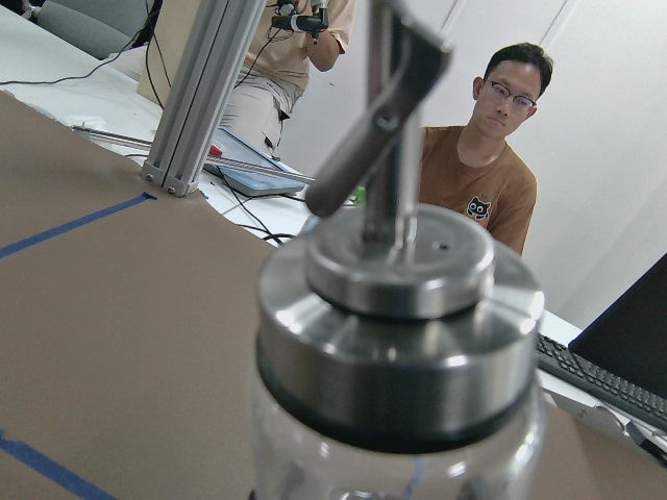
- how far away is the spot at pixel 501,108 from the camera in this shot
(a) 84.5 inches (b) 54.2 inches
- b
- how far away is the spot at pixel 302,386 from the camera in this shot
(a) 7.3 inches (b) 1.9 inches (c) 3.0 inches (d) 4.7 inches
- a
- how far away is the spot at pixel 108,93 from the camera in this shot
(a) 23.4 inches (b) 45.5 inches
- b
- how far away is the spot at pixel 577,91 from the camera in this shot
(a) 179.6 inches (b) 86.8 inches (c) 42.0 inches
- b
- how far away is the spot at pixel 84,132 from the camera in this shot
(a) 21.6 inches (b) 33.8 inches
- b
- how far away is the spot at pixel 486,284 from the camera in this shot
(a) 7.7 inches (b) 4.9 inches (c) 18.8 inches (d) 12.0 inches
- a
